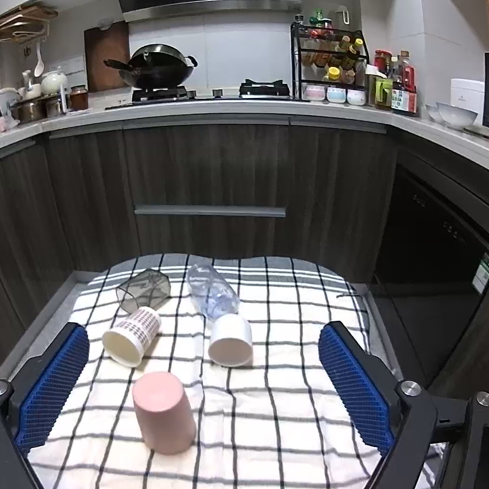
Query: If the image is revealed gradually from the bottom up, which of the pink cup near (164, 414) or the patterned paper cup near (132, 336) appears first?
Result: the pink cup
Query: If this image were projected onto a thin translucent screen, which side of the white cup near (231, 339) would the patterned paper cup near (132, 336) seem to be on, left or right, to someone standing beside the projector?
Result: left
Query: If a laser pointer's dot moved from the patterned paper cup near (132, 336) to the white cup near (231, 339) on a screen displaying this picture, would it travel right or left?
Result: right
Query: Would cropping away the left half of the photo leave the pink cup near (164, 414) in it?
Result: no
